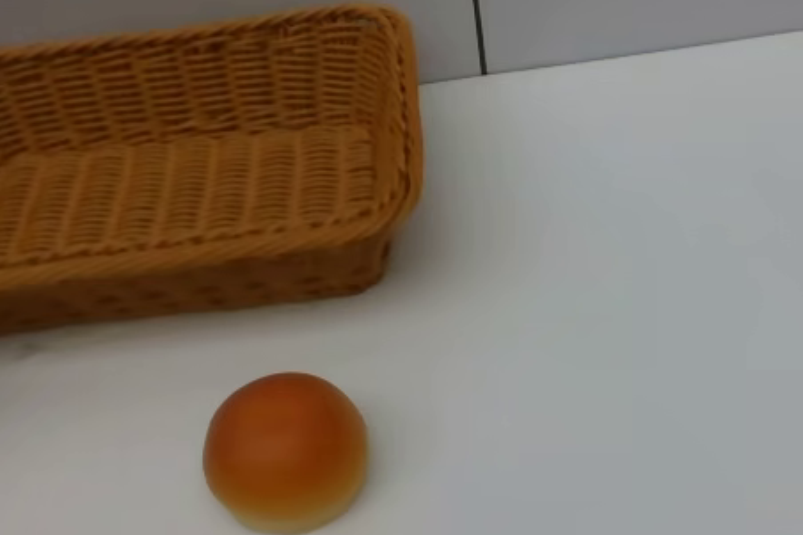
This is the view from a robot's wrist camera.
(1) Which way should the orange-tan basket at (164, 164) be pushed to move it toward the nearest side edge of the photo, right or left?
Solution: Left.
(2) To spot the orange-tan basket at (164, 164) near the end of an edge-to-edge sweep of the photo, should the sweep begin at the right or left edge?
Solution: Right.
